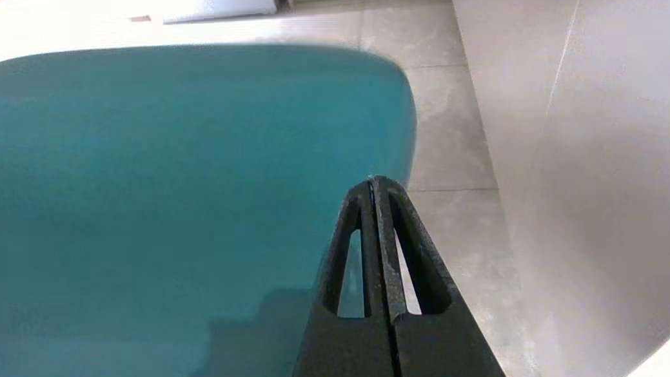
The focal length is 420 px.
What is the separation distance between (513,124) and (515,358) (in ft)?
1.405

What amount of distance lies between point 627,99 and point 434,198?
677 mm

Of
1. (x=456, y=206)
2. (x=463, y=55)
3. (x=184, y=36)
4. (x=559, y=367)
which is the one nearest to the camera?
(x=559, y=367)

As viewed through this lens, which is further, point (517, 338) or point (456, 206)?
point (456, 206)

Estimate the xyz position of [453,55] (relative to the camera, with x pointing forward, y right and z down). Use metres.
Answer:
(1.463, 0.414, -0.462)

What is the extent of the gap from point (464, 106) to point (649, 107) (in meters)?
0.966

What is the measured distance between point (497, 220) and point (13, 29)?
2.580 metres

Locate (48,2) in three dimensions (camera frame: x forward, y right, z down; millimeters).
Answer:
(2386, -1615, -1044)

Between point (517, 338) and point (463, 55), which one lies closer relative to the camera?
point (517, 338)

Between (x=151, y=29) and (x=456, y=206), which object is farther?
(x=151, y=29)

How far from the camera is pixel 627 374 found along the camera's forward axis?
1.205 ft

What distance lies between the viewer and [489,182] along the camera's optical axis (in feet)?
3.447

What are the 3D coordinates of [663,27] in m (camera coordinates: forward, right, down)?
(0.317, 0.251, -0.123)

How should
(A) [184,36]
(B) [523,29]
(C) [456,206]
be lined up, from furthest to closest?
(A) [184,36], (C) [456,206], (B) [523,29]

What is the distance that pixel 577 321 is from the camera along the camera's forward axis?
0.477 meters

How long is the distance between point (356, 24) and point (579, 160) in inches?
55.44

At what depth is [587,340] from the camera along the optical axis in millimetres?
449

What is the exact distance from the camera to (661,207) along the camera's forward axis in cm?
32.0

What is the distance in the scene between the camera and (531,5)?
0.649m

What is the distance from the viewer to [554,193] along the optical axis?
0.557 metres

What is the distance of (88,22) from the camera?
2.131m

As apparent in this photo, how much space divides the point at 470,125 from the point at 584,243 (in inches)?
31.42

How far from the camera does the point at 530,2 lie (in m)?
0.657
